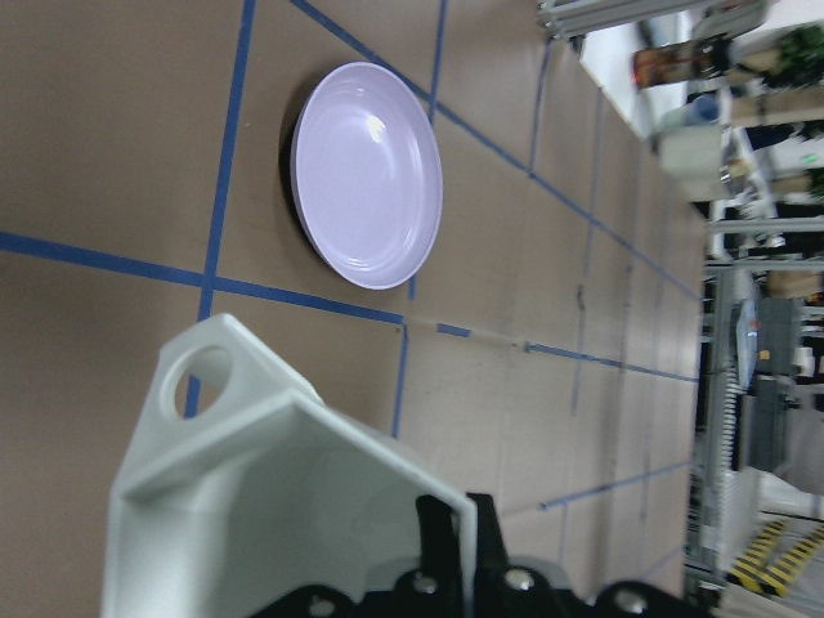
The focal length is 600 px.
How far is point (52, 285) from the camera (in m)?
0.346
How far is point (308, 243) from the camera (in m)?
0.516
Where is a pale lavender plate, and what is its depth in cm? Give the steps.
Location: (367, 180)
Endpoints: (341, 67), (392, 286)
Apparent size = sqrt((392 - 341)^2 + (286 - 67)^2) = 225 px
True size ≈ 20.3 cm
Depth = focal length * true size / apparent size = 600 * 20.3 / 225 = 54.1 cm
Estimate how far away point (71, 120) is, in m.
0.349
